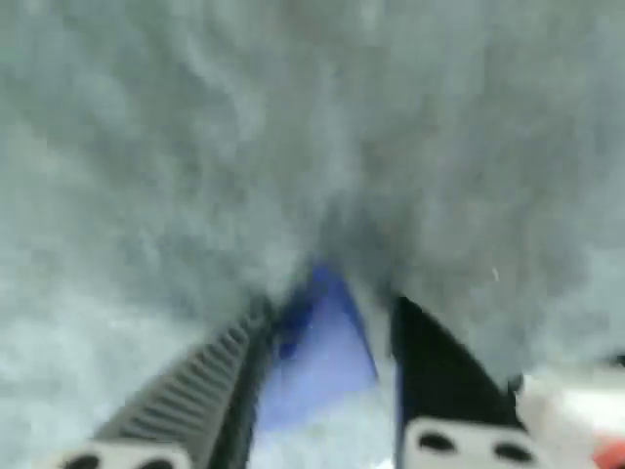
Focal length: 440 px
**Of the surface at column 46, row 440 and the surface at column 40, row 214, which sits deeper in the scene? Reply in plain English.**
The surface at column 46, row 440.

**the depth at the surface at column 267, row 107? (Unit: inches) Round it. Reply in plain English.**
It's about 3 in away.

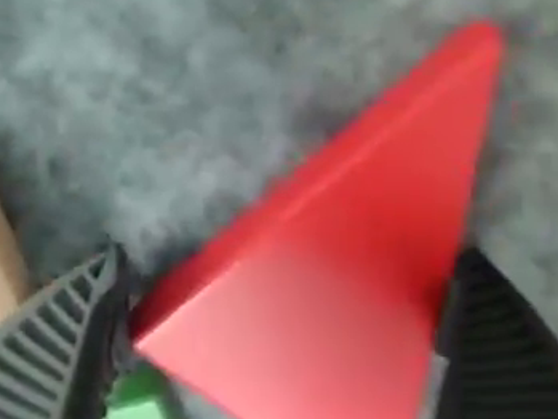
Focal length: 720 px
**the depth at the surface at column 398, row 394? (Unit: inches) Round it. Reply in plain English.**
It's about 5 in away.

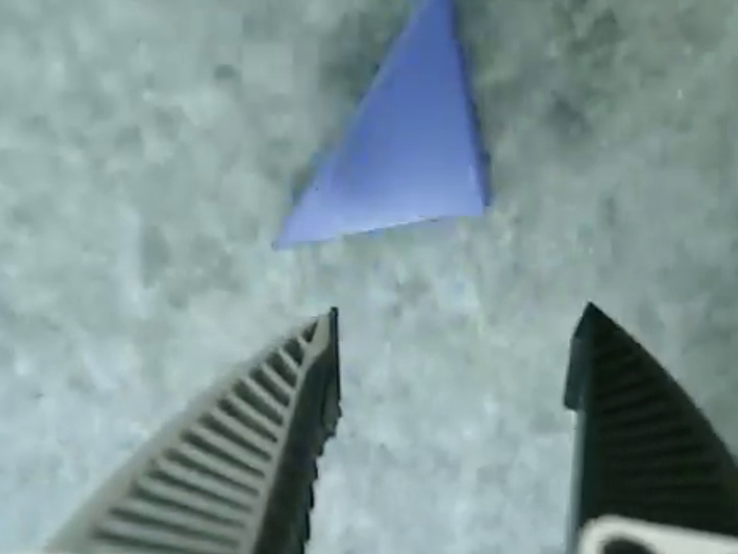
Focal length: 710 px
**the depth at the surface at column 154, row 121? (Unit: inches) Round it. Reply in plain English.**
It's about 6 in away.

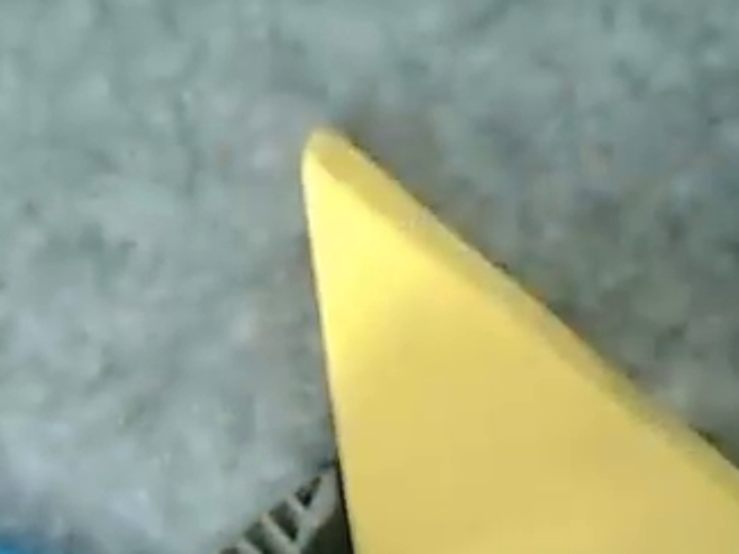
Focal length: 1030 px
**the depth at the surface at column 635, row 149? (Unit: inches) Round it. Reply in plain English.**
It's about 3 in away.

